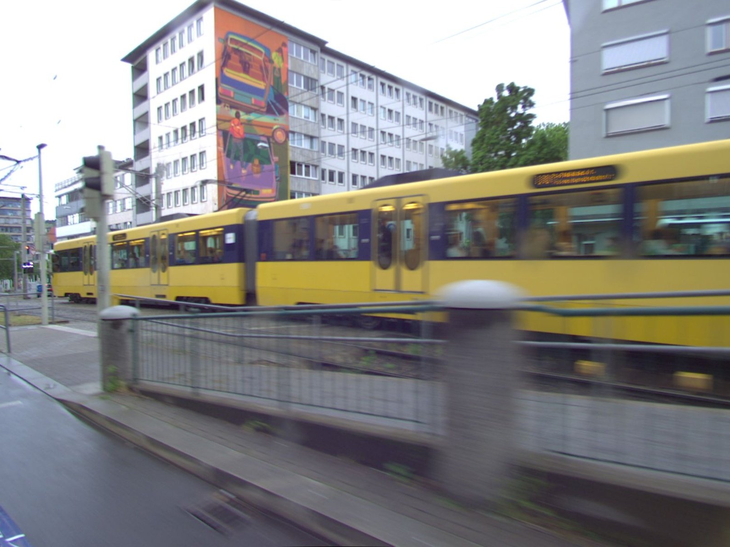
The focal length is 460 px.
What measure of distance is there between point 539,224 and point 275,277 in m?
7.29

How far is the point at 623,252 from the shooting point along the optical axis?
782 centimetres

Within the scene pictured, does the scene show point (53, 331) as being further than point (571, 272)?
Yes

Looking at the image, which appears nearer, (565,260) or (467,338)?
(565,260)

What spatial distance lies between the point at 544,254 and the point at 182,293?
12537 mm

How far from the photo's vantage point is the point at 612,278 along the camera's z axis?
25.2 ft

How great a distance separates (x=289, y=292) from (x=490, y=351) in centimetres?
560

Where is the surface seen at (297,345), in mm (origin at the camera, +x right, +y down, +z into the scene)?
(-1871, 1926, 12389)

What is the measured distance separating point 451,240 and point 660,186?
11.8ft

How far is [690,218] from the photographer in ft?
23.8

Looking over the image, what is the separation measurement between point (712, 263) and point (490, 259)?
10.9ft

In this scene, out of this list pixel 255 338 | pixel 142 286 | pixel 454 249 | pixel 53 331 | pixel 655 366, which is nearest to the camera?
pixel 655 366

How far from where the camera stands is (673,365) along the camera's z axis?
791 centimetres

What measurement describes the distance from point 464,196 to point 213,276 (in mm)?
9083

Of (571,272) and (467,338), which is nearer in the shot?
(571,272)

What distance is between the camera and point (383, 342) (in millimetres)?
10242

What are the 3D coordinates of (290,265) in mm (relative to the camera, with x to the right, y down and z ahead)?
(-2119, -218, 12861)

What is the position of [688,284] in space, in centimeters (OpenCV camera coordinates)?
(481, 16, 709)

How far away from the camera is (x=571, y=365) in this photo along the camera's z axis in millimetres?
8476

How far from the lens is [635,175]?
753 cm

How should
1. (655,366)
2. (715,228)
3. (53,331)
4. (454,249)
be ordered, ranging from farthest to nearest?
(53,331) → (454,249) → (655,366) → (715,228)

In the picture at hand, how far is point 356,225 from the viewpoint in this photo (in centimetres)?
1410

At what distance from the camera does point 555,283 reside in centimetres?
824
